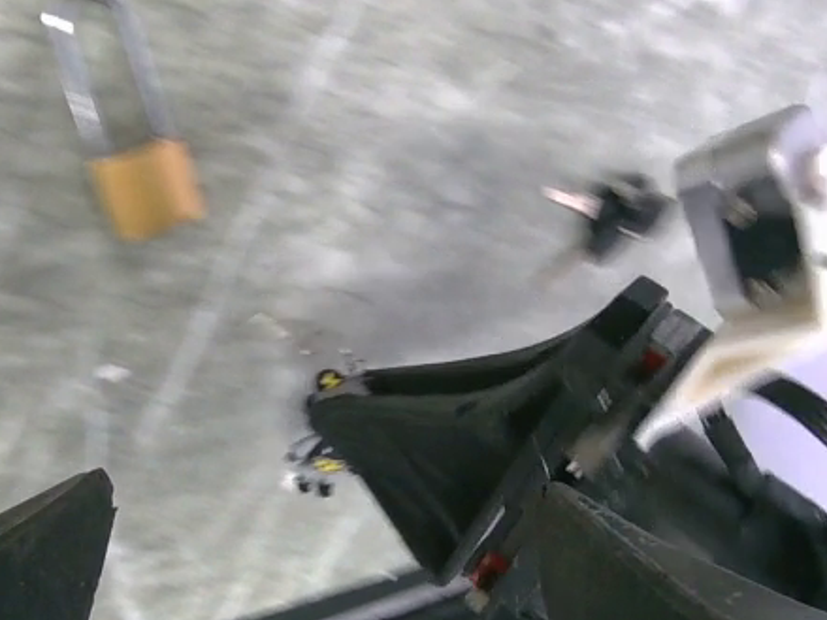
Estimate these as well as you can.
**Which side of the key at (626,206), right or left from the camera's view, is farther from the padlock for a hand to reach in?**
right

**Would moving the gripper right in the camera's view bring it closer to the key at (626,206)?**
yes

**If a sonar at the camera pinged, whose echo would come back first, the key at (626,206) or the padlock?**
the padlock

**In a depth map from this camera where larger values mean farther, would the padlock have a smaller value than the key at (626,206)?**
yes

